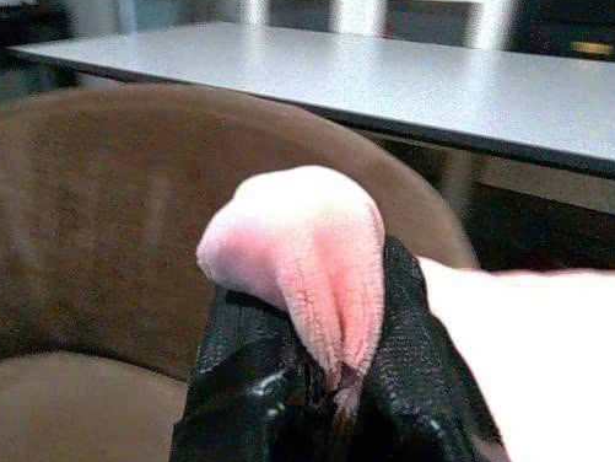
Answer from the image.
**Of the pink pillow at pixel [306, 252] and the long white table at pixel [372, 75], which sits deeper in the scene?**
Looking at the pink pillow at pixel [306, 252] and the long white table at pixel [372, 75], the one further back is the long white table.

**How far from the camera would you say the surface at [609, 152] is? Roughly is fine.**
Relative to the camera, the surface at [609, 152] sits at a depth of 57 centimeters.

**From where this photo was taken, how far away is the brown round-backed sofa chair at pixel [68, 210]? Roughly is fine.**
The camera depth at the brown round-backed sofa chair at pixel [68, 210] is 67 centimeters.

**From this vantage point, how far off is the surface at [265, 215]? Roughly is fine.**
Looking through the camera, the surface at [265, 215] is about 7 centimeters away.

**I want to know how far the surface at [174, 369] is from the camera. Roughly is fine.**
Along the camera's viewing axis, the surface at [174, 369] is 69 centimeters out.

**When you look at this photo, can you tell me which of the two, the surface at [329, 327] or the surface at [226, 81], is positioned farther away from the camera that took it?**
Checking the surface at [329, 327] against the surface at [226, 81], the farther from the camera turns out to be the surface at [226, 81].

